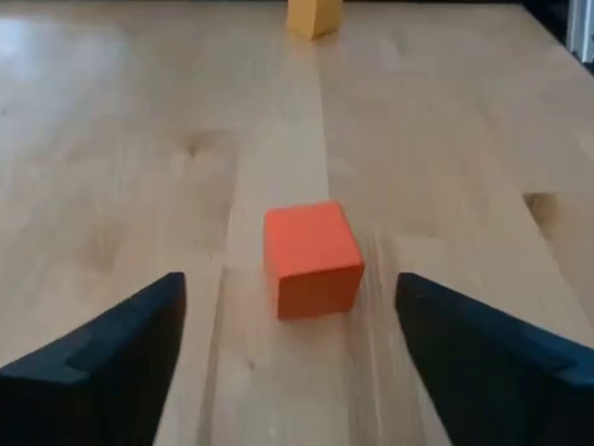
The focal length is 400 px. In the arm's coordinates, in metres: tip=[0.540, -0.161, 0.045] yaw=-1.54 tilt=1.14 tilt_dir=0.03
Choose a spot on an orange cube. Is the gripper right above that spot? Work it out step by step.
Orange cube: pixel (313, 255)
Spot straight below the gripper: (279, 367)
Offset right in the picture ≈ 0.011 m
Offset up in the picture ≈ 0.025 m
Picture right, in the arm's axes = (cos(yaw), sin(yaw)) = (cos(-1.54), sin(-1.54)) = (0.031, -1.000)
Picture up, in the arm's axes = (-sin(yaw), cos(yaw)) = (1.000, 0.031)
Move = offset right * picture right + offset up * picture up = 0.011 * (0.031, -1.000) + 0.025 * (1.000, 0.031) = (0.025, -0.010) m
Goal = tip + move = (0.540, -0.161) + (0.025, -0.010) = (0.565, -0.171) m
Distance to move = sqrt(0.025^2 + (-0.010)^2) = 0.027 m
Lined up (within 0.02 m)? 0.027 >= 0.02, so no
